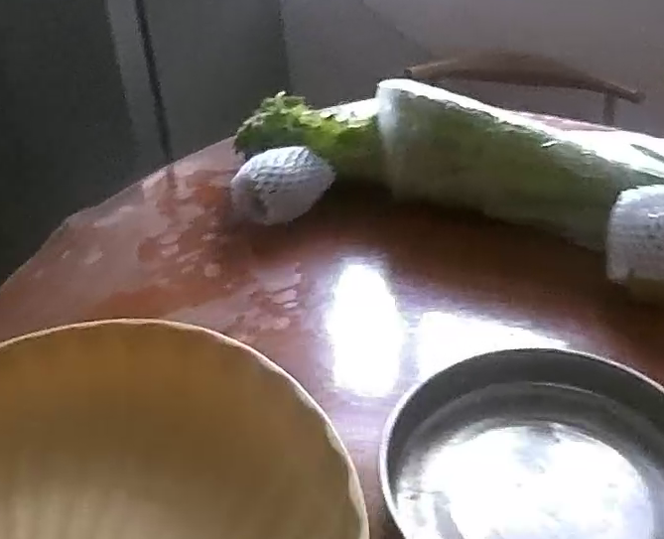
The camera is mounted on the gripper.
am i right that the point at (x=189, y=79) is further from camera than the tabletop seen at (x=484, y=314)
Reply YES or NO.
YES
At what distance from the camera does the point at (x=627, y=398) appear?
24.3 cm
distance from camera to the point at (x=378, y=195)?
47.2 cm
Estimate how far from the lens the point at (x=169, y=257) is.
40.3 cm
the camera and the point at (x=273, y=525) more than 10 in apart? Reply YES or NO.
NO
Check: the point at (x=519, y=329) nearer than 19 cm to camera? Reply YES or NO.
NO
